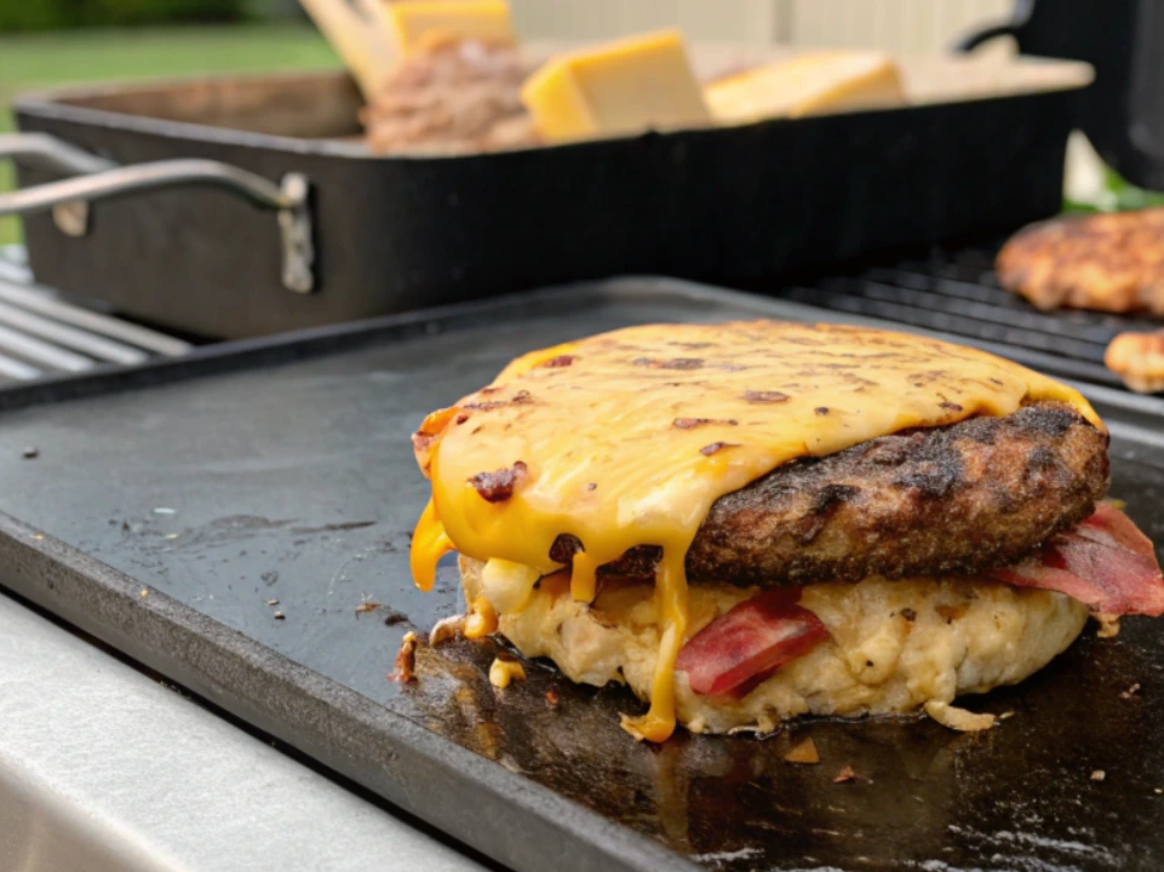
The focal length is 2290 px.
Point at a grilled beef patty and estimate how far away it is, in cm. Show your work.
Position in the image: (900, 508)
Opposite edges: (555, 560), (1105, 459)
Size in the image = √((1105 − 555)² + (560 − 459)²) = 559 px
Actual size ≈ 9.4 cm
Depth = focal length × actual size / size in the image = 2290 × 9.4 / 559 = 38.5 cm
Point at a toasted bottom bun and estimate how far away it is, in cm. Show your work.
Position in the image: (827, 678)
Opposite edges: (470, 600), (1062, 648)
Size in the image = √((1062 − 470)² + (648 − 600)²) = 594 px
Actual size ≈ 10.1 cm
Depth = focal length × actual size / size in the image = 2290 × 10.1 / 594 = 38.9 cm
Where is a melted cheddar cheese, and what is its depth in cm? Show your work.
Position in the image: (674, 443)
Opposite edges: (423, 512), (1074, 391)
Size in the image = √((1074 − 423)² + (512 − 391)²) = 662 px
Actual size ≈ 11.5 cm
Depth = focal length × actual size / size in the image = 2290 × 11.5 / 662 = 39.8 cm
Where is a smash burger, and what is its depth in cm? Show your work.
Position in the image: (778, 518)
Opposite edges: (435, 502), (1150, 541)
Size in the image = √((1150 − 435)² + (541 − 502)²) = 716 px
Actual size ≈ 12.2 cm
Depth = focal length × actual size / size in the image = 2290 × 12.2 / 716 = 39.0 cm
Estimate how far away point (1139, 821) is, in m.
0.356
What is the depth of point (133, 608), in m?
0.393
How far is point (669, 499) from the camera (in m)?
0.373
